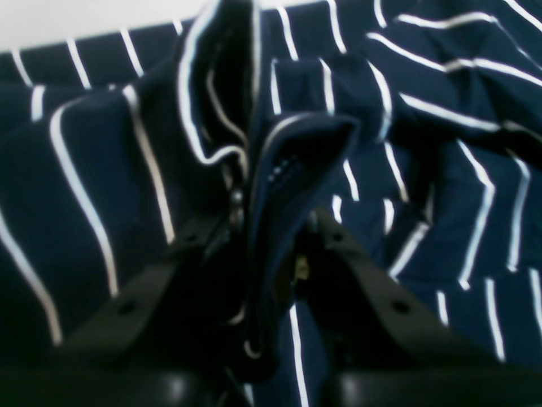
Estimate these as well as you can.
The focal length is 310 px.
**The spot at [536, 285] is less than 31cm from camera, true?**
Yes.

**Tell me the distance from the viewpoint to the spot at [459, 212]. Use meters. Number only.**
0.162

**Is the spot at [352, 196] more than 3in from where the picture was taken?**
Yes.

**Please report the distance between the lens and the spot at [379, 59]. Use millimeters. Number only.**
165

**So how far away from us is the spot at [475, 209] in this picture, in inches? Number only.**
6.4

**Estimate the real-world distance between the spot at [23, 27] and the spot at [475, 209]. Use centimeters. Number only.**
25.4

